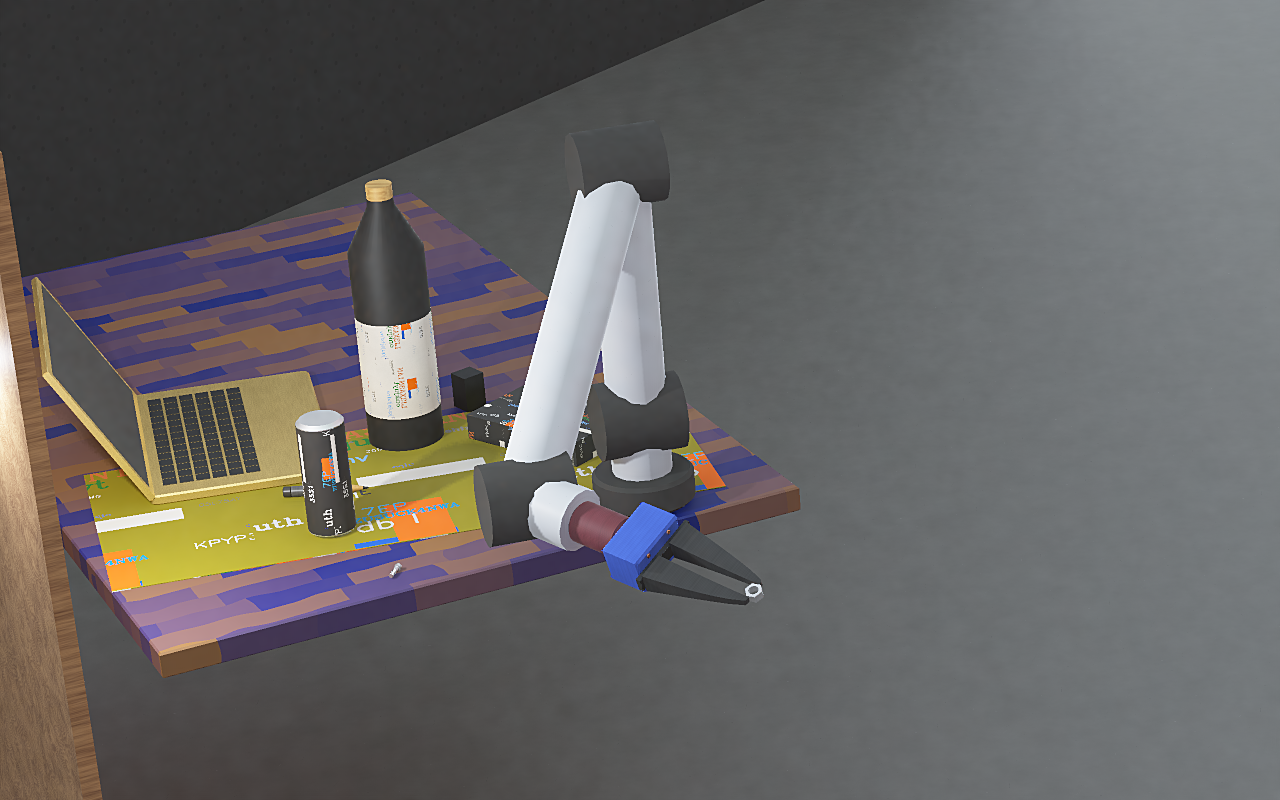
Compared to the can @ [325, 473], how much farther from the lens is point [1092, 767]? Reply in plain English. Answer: The depth gap between the can @ [325, 473] and the farther point [1092, 767] is 0.85 meters.
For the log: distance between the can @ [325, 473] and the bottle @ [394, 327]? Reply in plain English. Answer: The bottle @ [394, 327] lies at a distance from the can @ [325, 473] of about 0.25 meters.
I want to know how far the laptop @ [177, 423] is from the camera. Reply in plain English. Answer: Seen from the camera, the laptop @ [177, 423] lies at a depth of 4.17 meters.
